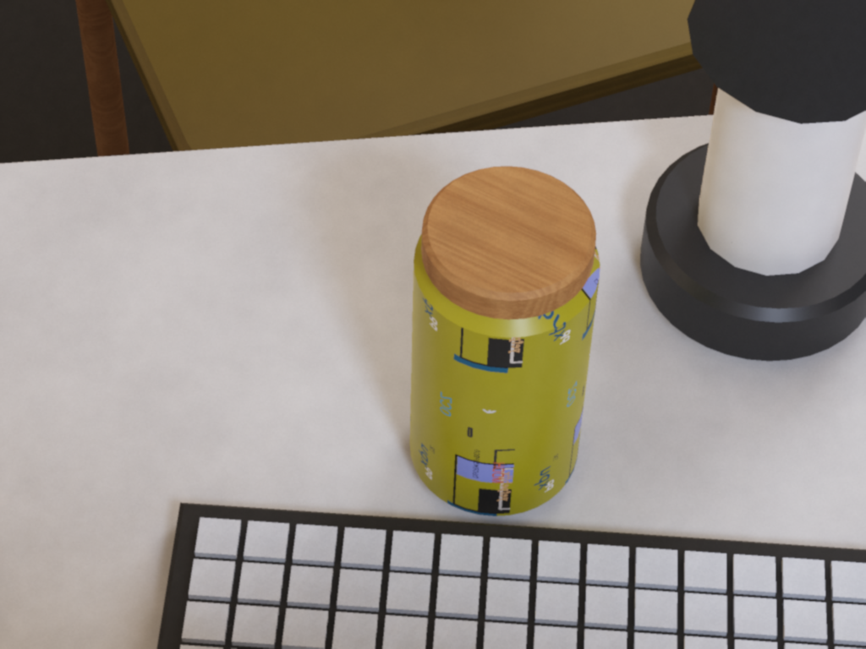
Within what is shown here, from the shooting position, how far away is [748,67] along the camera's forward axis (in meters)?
0.867

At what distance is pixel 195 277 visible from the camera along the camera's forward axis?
1012 mm

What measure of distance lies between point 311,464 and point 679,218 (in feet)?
0.618

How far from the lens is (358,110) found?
5.171ft

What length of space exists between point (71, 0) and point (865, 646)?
5.057 ft

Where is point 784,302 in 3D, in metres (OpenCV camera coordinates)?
(0.145, -0.009, 0.966)

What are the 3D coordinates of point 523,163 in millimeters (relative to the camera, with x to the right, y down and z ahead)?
(41, -73, 1055)

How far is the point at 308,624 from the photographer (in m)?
0.890

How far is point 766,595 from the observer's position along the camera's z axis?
905mm

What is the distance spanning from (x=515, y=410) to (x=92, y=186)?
0.865 ft

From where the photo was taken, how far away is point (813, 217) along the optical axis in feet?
3.109

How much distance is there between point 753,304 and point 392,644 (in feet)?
0.693

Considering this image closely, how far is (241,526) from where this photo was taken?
0.919 meters

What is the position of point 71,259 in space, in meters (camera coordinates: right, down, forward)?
(-0.157, -0.028, 1.017)

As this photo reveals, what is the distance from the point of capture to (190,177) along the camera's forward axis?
104.7 centimetres

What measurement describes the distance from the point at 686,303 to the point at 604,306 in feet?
0.140

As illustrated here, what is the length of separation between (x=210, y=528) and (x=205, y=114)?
27.38 inches

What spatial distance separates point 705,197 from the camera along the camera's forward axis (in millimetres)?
972
